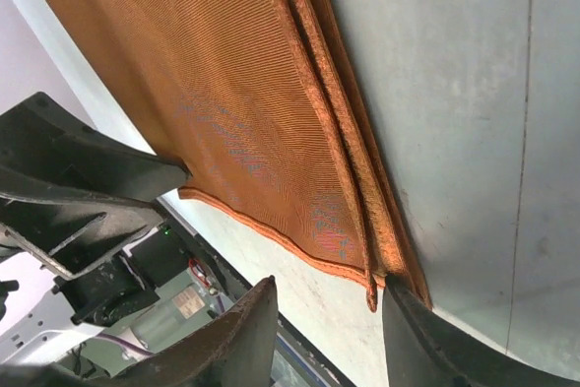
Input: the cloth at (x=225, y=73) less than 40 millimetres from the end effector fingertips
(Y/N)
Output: N
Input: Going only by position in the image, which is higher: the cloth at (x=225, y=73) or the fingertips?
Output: the cloth at (x=225, y=73)
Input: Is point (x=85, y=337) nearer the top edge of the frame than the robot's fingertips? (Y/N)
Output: N
